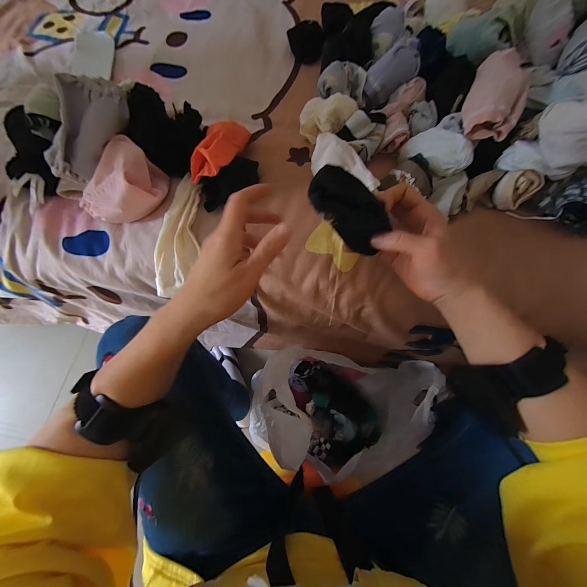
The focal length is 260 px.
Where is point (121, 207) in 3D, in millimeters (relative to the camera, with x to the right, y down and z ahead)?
(-220, -110, 337)

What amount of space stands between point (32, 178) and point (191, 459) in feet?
1.431

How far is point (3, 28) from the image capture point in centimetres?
52.6

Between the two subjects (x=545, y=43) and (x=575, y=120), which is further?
(x=545, y=43)

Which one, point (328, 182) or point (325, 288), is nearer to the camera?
point (328, 182)

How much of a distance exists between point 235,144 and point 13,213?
33.5 centimetres

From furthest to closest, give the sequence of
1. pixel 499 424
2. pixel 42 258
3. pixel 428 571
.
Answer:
1. pixel 42 258
2. pixel 428 571
3. pixel 499 424

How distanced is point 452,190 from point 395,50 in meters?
0.230

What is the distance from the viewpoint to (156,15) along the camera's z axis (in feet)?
1.848

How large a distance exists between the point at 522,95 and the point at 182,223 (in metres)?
0.448

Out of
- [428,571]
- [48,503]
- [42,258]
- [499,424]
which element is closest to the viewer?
[48,503]

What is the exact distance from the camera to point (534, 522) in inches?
9.59

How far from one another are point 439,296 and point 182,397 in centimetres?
33.0

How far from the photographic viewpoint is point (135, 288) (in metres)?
0.386

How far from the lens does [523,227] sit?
0.351m

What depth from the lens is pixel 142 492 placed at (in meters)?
0.323

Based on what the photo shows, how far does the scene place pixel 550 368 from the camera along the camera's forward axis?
0.242 meters

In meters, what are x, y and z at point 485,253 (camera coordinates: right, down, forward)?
(0.257, -0.054, 0.353)

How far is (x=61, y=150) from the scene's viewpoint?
0.319 metres

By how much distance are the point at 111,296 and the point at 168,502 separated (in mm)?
303

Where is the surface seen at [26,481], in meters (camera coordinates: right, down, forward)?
(-0.204, 0.144, 0.201)

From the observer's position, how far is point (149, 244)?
0.357m

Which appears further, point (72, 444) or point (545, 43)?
point (545, 43)
